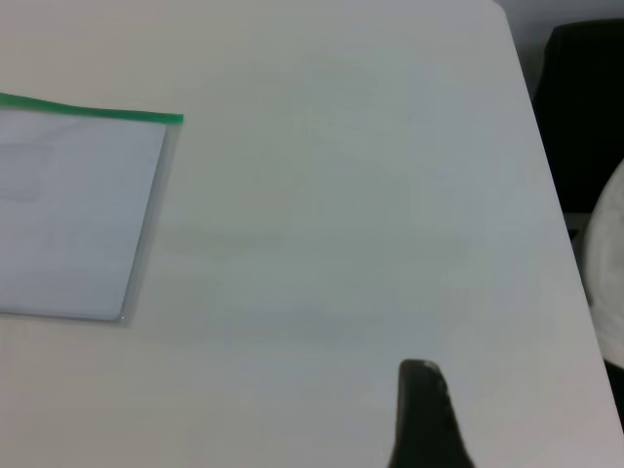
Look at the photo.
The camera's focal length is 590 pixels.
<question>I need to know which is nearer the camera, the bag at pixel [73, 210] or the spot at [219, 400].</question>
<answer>The spot at [219, 400] is closer to the camera.</answer>
